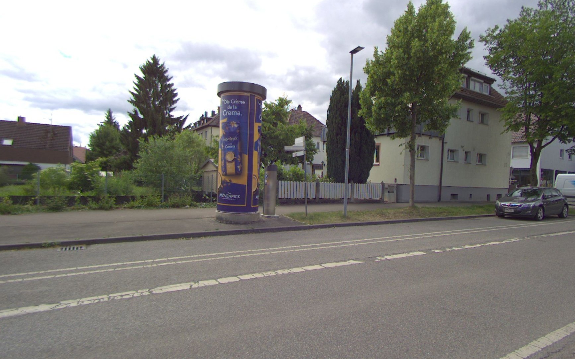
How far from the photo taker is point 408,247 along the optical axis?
7.40m

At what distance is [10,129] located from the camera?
4385 cm

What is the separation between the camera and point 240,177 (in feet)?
33.3

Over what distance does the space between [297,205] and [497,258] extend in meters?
8.46

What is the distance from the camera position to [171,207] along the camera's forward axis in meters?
11.9

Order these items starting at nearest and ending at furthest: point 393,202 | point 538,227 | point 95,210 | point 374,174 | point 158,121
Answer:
point 95,210, point 538,227, point 393,202, point 374,174, point 158,121

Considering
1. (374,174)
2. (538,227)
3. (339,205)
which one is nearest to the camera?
(538,227)

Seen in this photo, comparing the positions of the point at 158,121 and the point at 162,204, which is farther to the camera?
the point at 158,121

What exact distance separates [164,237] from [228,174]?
117 inches

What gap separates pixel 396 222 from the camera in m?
11.7

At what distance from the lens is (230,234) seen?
8.35 m

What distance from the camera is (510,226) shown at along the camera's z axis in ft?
37.4

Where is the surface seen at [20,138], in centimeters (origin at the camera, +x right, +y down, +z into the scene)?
(-3579, -530, 4355)

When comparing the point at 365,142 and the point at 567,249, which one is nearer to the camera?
the point at 567,249

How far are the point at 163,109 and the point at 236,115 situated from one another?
44993 millimetres

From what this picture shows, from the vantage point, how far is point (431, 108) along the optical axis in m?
14.9

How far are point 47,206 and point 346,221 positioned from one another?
9.94 m

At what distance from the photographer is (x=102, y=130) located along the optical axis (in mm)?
77503

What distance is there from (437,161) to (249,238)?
1762 cm

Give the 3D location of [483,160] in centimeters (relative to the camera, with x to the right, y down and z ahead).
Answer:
(1462, -140, 2464)

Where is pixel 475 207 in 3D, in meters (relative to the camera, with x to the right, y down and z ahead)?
(9.86, 1.40, 17.22)

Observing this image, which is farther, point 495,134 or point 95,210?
point 495,134

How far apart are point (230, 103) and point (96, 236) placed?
513 cm
